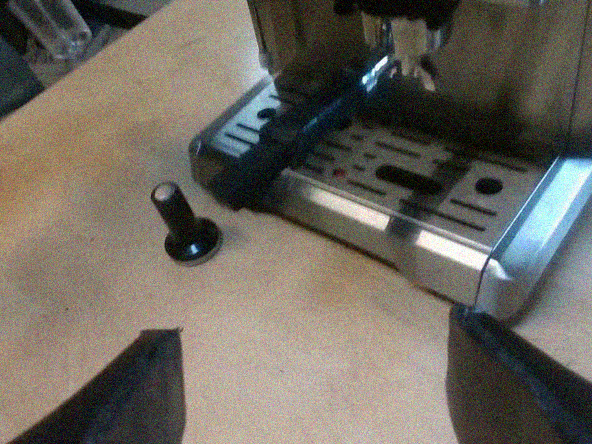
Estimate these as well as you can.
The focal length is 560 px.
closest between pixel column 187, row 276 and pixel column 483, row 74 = pixel column 483, row 74
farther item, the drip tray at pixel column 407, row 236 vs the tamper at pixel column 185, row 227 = the tamper
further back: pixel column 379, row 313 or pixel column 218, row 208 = pixel column 218, row 208
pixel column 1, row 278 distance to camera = 54.3 centimeters
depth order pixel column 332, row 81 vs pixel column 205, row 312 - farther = pixel column 205, row 312
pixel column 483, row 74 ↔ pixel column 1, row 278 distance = 46.7 centimeters
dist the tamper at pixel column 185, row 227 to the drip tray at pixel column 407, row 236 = 19.4 centimeters
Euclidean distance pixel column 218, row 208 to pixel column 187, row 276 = 8.0 centimeters
